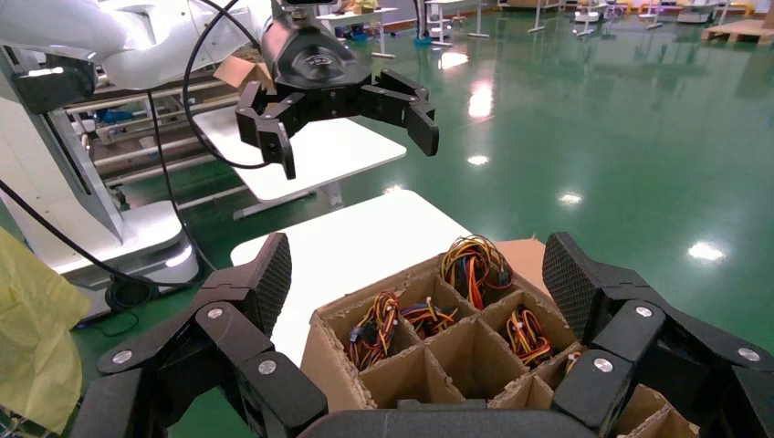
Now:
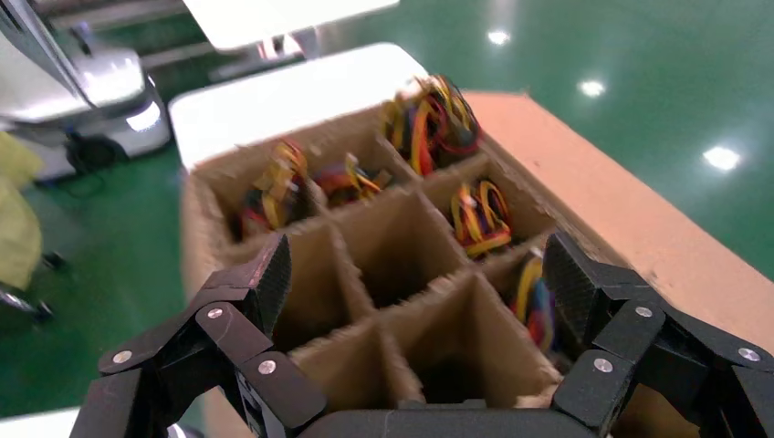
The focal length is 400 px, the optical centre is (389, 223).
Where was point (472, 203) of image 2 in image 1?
[520, 326]
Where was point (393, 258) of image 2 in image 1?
[462, 371]
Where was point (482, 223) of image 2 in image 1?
[529, 339]
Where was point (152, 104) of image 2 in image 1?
[186, 244]
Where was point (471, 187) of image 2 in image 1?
[517, 314]
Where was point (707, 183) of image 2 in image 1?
[695, 283]
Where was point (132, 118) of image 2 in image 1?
[168, 258]
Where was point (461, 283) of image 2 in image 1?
[524, 383]
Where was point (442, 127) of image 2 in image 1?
[485, 271]
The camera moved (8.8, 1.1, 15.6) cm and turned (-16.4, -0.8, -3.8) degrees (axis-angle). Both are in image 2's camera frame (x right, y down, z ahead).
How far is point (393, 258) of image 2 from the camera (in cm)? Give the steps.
Same point in image 1: (462, 371)
Lens distortion: small
Without the rotation = (462, 371) rotated by (16.4, 0.8, 3.8) degrees = (457, 255)
Shift in x = 457 - 393 = 64 px
Pixels from centre = 457 - 389 = 68 px
Depth = (focal length * move right - pixels from centre * move ahead) / shift = (400 * 8.8 - 68 * 15.6) / 64 = (3520 - 1060.8) / 64 = 2459.2 / 64 = 38.4 cm
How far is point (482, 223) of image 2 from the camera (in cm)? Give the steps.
Same point in image 1: (529, 339)
Lens distortion: small
Without the rotation = (529, 339) rotated by (16.4, 0.8, 3.8) degrees = (525, 230)
Shift in x = 525 - 482 = 43 px
Pixels from centre = 525 - 389 = 136 px
Depth = (focal length * move right - pixels from centre * move ahead) / shift = (400 * 8.8 - 136 * 15.6) / 43 = (3520 - 2121.6) / 43 = 1398.4 / 43 = 32.5 cm
